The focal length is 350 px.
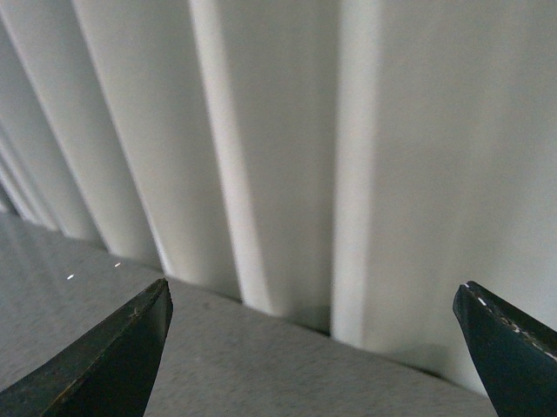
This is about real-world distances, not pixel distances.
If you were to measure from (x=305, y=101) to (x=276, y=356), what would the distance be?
312 millimetres

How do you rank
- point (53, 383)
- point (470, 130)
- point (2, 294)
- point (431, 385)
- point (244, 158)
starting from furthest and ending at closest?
point (2, 294), point (431, 385), point (244, 158), point (470, 130), point (53, 383)

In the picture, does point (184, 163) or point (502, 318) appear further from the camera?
point (184, 163)

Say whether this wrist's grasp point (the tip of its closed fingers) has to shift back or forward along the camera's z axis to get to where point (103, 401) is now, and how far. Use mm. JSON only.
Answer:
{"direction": "back", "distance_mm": 31}

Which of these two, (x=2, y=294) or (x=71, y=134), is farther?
(x=2, y=294)

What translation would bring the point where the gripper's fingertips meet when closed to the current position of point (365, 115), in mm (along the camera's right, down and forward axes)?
(57, -96, 160)

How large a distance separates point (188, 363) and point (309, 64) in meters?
0.382

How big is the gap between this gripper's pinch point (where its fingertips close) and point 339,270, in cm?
28.2

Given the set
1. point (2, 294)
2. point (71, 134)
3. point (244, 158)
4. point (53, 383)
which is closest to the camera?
point (53, 383)

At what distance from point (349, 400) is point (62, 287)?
503 millimetres

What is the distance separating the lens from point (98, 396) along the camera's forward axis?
0.222 feet

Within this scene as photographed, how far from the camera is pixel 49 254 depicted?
2.253 feet

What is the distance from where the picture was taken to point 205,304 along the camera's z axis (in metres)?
0.534

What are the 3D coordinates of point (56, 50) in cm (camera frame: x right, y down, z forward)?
(-27.0, -19.7, 41.6)

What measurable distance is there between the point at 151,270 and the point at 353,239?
0.414 m

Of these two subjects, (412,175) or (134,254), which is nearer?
(412,175)

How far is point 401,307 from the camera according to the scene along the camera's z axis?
1.299 ft

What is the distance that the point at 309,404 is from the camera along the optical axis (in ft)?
1.255

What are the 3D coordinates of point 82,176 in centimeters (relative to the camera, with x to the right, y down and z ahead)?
(-30.5, -5.6, 53.3)

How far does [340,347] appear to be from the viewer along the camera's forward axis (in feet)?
1.452

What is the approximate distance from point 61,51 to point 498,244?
52.4 cm

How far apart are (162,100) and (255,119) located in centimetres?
12.7

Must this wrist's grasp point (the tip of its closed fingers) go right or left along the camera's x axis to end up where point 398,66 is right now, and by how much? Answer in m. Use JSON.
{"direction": "right", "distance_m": 0.077}

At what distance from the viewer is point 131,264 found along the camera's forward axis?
0.630m

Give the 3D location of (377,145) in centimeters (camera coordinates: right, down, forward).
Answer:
(7.8, -5.4, 27.5)

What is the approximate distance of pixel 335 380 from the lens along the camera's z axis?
404mm

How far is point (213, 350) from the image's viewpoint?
458mm
